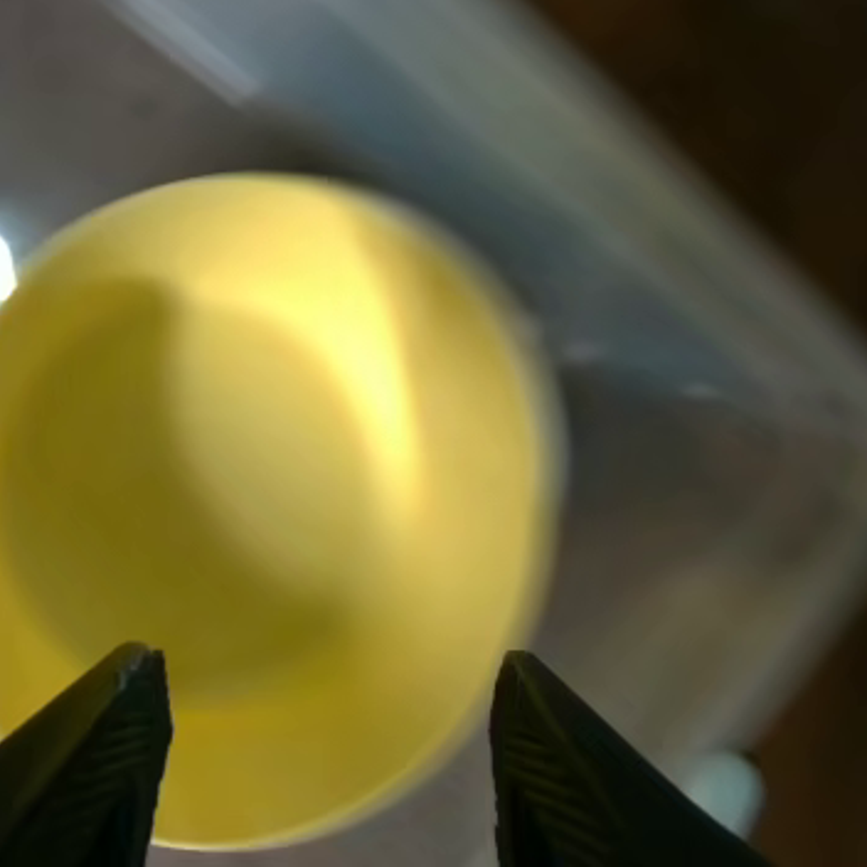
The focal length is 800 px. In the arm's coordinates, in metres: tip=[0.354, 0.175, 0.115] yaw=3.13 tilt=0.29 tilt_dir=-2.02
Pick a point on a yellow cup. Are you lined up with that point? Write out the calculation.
Yellow cup: pixel (237, 461)
Where the gripper would land: (271, 510)
Gap right in the image ≈ -0.007 m
Gap up in the image ≈ 0.012 m
Image right, in the arm's axes = (cos(yaw), sin(yaw)) = (cos(3.13), sin(3.13)) = (-1.000, 0.012)
Image up, in the arm's axes = (-sin(yaw), cos(yaw)) = (-0.012, -1.000)
Move = gap right × image right + gap up × image up = -0.007 × (-1.000, 0.012) + 0.012 × (-0.012, -1.000) = (0.007, -0.012) m
New position = tip + move = (0.354, 0.175) + (0.007, -0.012) = (0.361, 0.163) m
Distance to move = √(0.007² + (-0.012)²) = 0.014 m
Lined up (within 0.02 m)? 0.014 < 0.02, so yes
